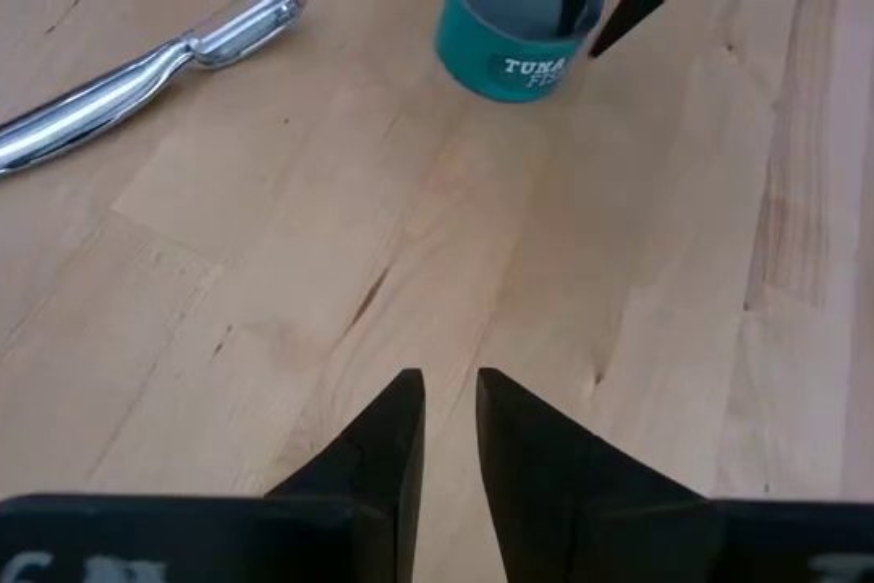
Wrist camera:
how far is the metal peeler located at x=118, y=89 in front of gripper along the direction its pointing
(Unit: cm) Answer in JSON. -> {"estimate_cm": 11.2}
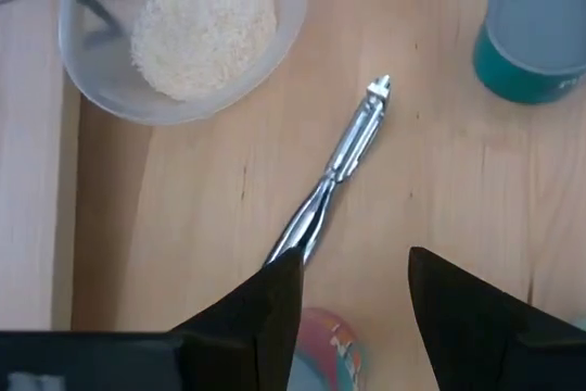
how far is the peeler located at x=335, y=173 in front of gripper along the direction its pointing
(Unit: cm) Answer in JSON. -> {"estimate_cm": 9.8}
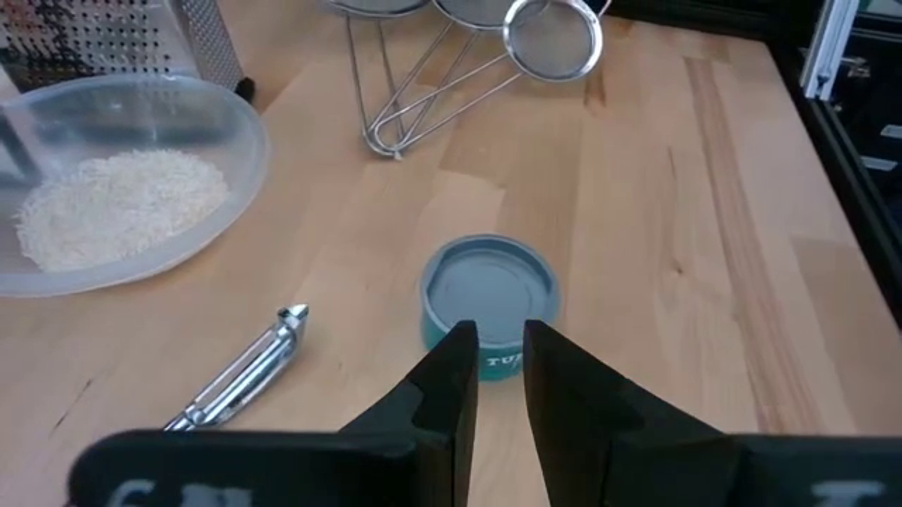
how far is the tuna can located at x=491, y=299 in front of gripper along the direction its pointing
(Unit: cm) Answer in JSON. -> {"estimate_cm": 9.9}
